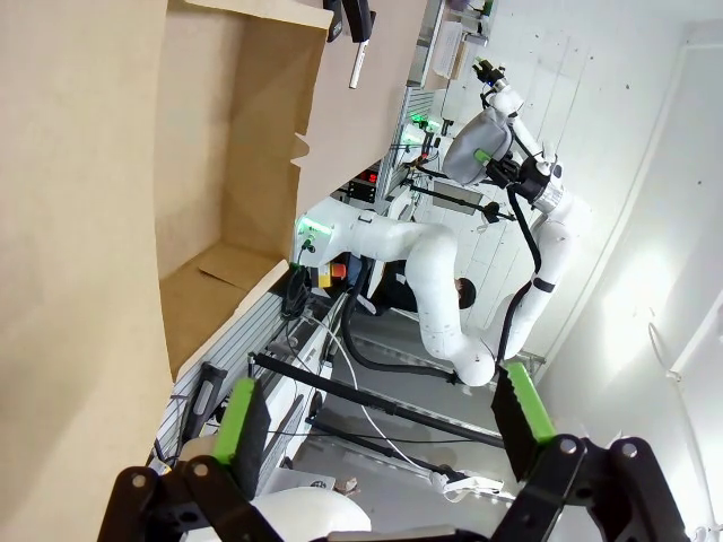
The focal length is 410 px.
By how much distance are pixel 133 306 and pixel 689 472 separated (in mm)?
2355

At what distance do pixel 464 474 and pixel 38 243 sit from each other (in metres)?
1.654

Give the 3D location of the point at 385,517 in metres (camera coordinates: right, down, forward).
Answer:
(0.182, 1.795, 2.694)

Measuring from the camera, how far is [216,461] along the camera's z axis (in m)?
0.096

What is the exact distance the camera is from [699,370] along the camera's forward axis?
5.337 ft

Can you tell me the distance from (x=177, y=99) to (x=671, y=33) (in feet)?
12.959

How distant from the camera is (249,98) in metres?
0.334

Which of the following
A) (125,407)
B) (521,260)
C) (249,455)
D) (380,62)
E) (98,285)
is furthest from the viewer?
(521,260)

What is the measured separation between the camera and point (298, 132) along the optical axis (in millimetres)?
331

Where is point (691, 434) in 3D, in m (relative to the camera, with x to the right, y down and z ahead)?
(1.695, 0.806, 1.493)

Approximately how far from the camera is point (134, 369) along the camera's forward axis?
19.2 cm

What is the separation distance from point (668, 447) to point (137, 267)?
2.534m

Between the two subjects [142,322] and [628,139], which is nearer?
[142,322]

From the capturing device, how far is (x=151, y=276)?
19.7 cm

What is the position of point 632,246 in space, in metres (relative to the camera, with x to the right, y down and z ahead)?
(2.322, -0.261, 2.982)

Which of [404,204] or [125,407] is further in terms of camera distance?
[404,204]

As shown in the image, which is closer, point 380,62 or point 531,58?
point 380,62

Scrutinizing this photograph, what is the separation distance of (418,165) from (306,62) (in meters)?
1.931

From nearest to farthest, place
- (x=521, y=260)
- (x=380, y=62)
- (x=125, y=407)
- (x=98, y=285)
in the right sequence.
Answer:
1. (x=98, y=285)
2. (x=125, y=407)
3. (x=380, y=62)
4. (x=521, y=260)

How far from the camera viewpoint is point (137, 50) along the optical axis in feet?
0.421

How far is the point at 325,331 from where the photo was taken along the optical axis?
1279 millimetres

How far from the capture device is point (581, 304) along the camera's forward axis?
3754 millimetres

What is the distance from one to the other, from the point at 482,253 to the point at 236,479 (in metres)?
4.002
